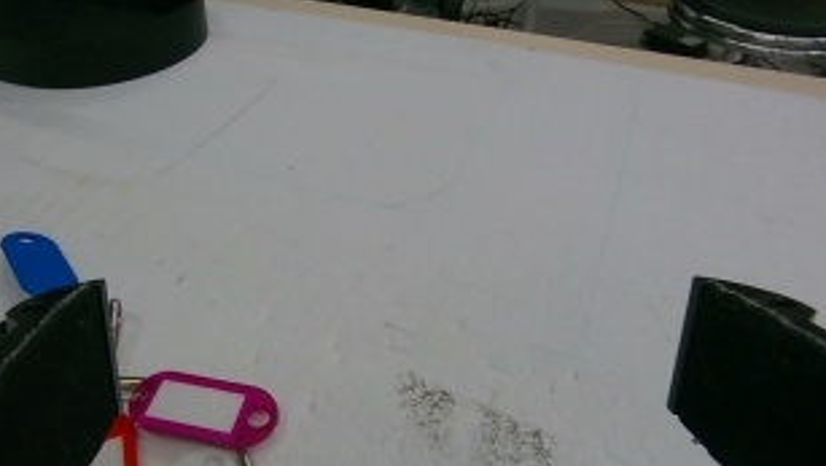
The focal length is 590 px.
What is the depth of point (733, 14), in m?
0.972
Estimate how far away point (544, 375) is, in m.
0.196
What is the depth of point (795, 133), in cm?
30.8
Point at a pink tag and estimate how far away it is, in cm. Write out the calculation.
Location: (211, 410)
Edges: (137, 397), (277, 424)
Apparent size = sqrt((277 - 137)^2 + (424 - 397)^2) = 143 px
Actual size ≈ 4.7 cm
Depth = focal length * actual size / apparent size = 590 * 4.7 / 143 = 19.4 cm
